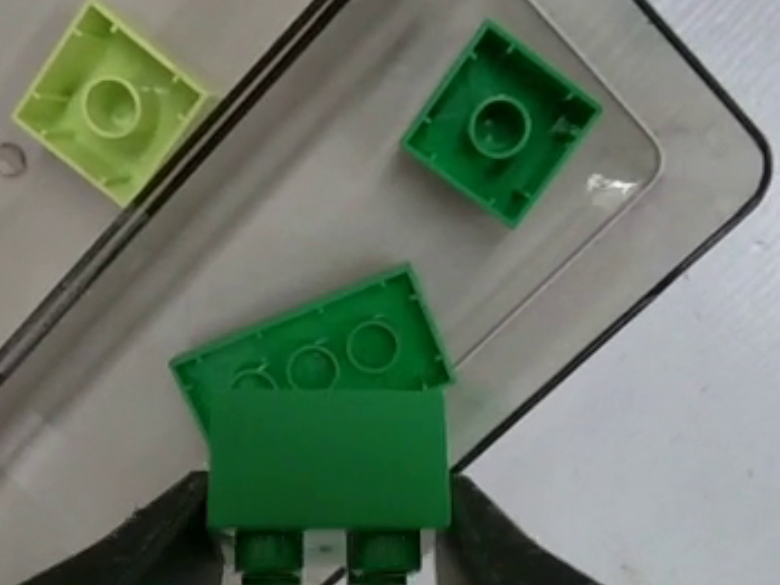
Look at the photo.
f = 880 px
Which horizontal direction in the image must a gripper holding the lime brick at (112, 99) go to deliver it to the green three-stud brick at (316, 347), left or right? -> right
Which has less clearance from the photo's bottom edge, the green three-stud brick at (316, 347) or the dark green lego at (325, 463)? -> the dark green lego
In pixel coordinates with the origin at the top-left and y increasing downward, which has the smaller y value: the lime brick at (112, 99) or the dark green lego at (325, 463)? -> the lime brick
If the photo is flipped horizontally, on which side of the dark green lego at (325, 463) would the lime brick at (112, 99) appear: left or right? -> right
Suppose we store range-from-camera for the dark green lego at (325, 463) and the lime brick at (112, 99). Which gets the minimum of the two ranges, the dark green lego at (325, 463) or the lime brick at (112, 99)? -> the dark green lego
